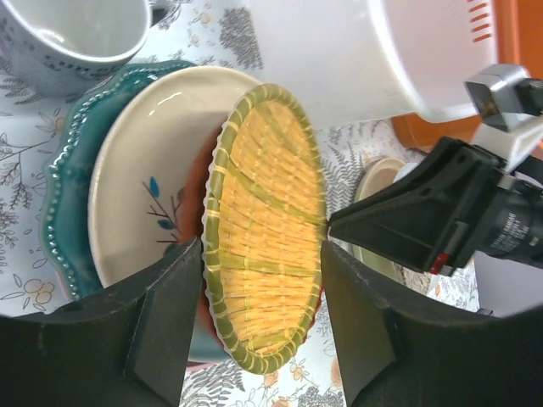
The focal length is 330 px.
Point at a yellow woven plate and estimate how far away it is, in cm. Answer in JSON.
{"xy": [265, 218], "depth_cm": 23.5}
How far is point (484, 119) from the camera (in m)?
0.256
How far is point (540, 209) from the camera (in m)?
0.245
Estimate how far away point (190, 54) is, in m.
0.291
